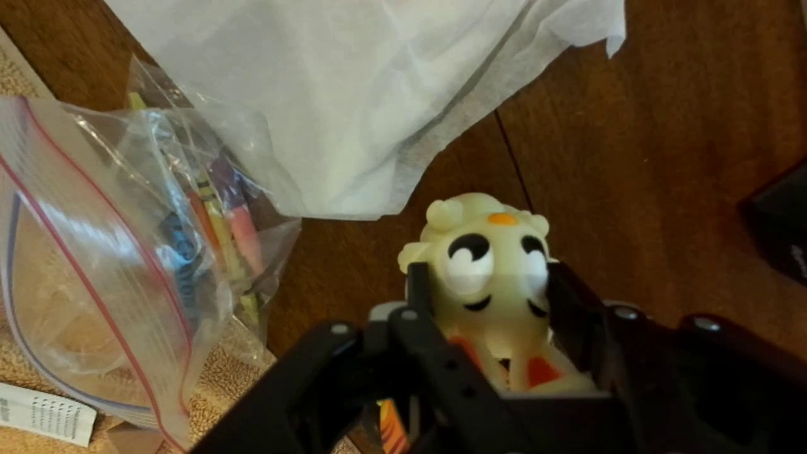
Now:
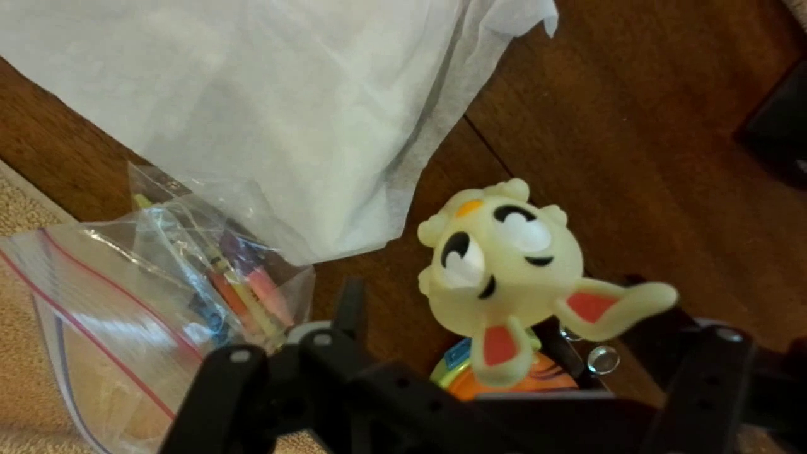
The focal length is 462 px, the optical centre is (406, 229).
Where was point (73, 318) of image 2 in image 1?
[38, 206]
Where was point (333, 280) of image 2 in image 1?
[317, 239]
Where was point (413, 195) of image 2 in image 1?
[421, 176]
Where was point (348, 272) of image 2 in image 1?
[332, 235]
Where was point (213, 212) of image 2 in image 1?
[210, 134]
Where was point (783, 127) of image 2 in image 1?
[787, 210]
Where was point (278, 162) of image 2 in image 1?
[294, 102]
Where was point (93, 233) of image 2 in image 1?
[80, 120]
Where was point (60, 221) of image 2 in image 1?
[38, 95]
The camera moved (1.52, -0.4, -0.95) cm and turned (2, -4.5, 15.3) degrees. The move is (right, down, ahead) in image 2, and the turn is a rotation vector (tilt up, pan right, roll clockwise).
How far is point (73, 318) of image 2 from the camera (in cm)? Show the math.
In image 1: (38, 206)
Lens distortion: small
Without the rotation = (38, 206) rotated by (-2, 4.5, -15.3) degrees = (101, 311)
Parallax in x = 101 - 73 = 28 px
Pixels from centre = 101 - 406 = -305 px
Depth = (focal length · move right - pixels from centre · move ahead) / parallax = (462 · 1.52 - (-305) · (-0.95)) / 28 = (702.24 - 289.75) / 28 = 412.49 / 28 = 14.7 cm
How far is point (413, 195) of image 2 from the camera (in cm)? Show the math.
In image 1: (421, 176)
Lens distortion: small
Without the rotation = (421, 176) rotated by (-2, 4.5, -15.3) degrees = (445, 185)
Parallax in x = 445 - 413 = 32 px
Pixels from centre = 445 - 406 = 39 px
Depth = (focal length · move right - pixels from centre · move ahead) / parallax = (462 · 1.52 - 39 · (-0.95)) / 32 = (702.24 - (-37.05)) / 32 = 739.29 / 32 = 23.1 cm
